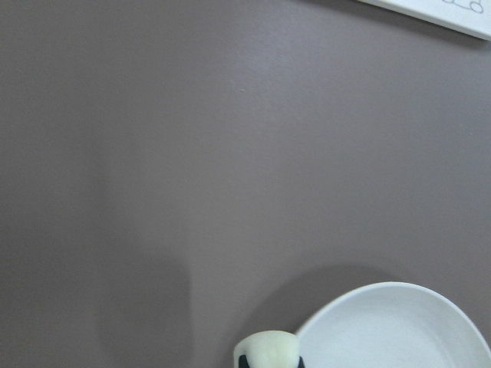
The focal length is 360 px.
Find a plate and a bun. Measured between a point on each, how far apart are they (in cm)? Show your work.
Plate: at (398, 330), depth ≈ 25.9 cm
Bun: at (268, 348), depth ≈ 13.7 cm
Offset across the image ≈ 11.1 cm
Depth offset = 25.9 − 13.7 = 12.2 cm
Total distance = √(offset across the image² + depth offset²) = √(11.1² + 12.2²) = 16.5 cm
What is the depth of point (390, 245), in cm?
27.9
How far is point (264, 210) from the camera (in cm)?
24.9
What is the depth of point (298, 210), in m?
0.258
